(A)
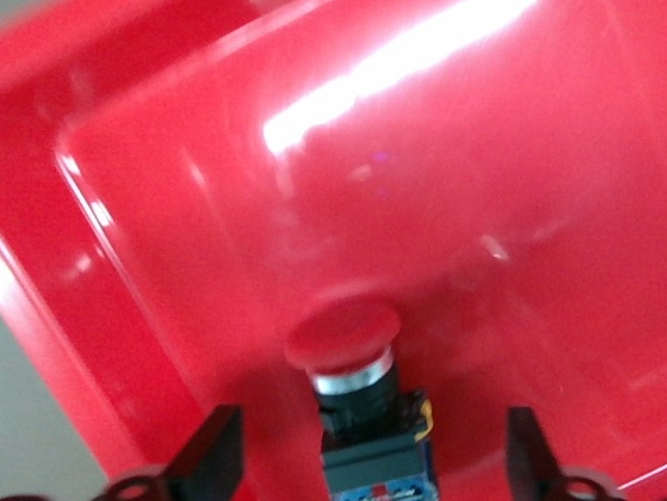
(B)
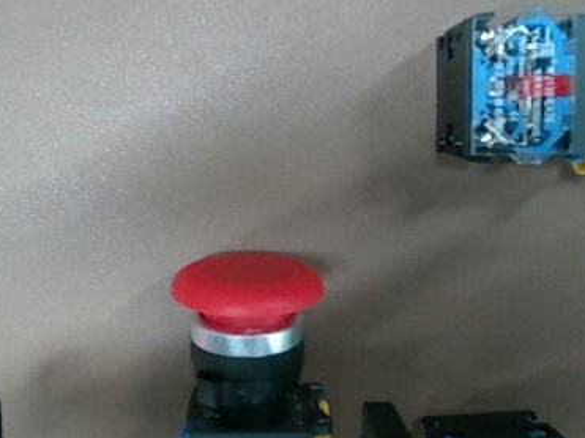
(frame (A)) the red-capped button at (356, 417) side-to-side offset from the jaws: 6 mm to the left.
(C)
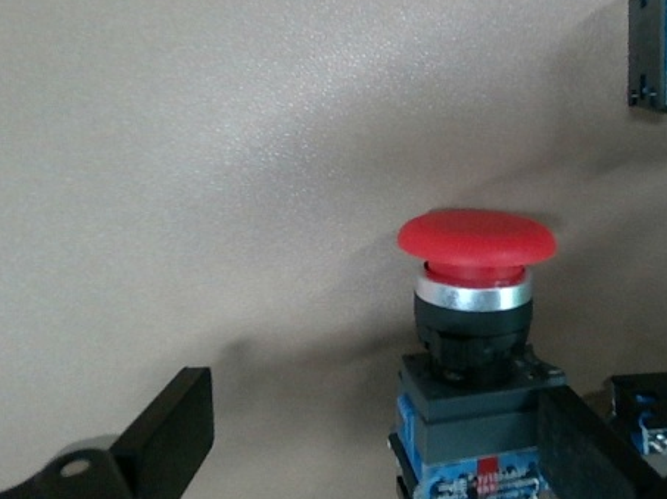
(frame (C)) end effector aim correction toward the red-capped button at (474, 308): 24 mm to the right, 32 mm up.
